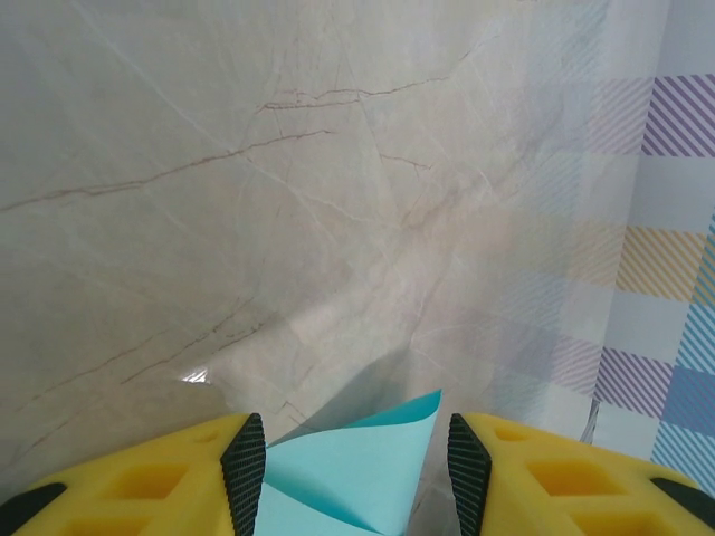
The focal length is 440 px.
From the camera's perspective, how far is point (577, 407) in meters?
0.47

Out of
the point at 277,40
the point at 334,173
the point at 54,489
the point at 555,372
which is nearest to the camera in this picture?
the point at 54,489

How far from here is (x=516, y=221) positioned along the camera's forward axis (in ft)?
0.69

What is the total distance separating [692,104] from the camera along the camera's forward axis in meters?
0.48

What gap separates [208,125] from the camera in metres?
0.08

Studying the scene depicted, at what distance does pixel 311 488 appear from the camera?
0.377 feet

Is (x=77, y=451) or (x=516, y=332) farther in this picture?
(x=516, y=332)

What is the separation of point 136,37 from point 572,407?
50.3 centimetres

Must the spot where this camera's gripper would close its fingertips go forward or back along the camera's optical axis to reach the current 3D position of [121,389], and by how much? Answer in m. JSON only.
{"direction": "back", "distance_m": 0.019}

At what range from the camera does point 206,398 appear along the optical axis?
8.8 cm

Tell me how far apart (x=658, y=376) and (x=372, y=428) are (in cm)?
62.0

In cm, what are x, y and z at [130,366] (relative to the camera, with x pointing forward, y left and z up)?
(7.4, 3.8, -1.7)

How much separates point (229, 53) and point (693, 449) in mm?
749

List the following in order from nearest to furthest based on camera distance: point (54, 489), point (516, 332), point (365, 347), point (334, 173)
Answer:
point (54, 489)
point (334, 173)
point (365, 347)
point (516, 332)

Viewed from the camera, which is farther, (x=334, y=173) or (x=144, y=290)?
(x=334, y=173)

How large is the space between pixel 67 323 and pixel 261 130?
48 mm

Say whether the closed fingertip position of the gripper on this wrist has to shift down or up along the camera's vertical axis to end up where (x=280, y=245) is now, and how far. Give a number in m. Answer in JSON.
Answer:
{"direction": "up", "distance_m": 0.040}

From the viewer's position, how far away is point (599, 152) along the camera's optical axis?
31.6 cm

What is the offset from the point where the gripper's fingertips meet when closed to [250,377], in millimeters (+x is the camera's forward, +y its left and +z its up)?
(3, 23, 11)

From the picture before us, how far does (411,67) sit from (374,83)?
1.7 cm

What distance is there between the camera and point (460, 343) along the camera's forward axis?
0.18 metres

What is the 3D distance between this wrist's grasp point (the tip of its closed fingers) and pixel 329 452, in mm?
28

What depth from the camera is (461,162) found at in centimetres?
15.3

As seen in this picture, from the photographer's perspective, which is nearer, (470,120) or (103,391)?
(103,391)

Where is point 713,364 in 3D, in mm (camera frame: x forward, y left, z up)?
(540, -450, -118)

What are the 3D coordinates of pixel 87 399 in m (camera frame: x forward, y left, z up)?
(0.070, 0.042, -0.021)

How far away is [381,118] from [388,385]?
8.3cm
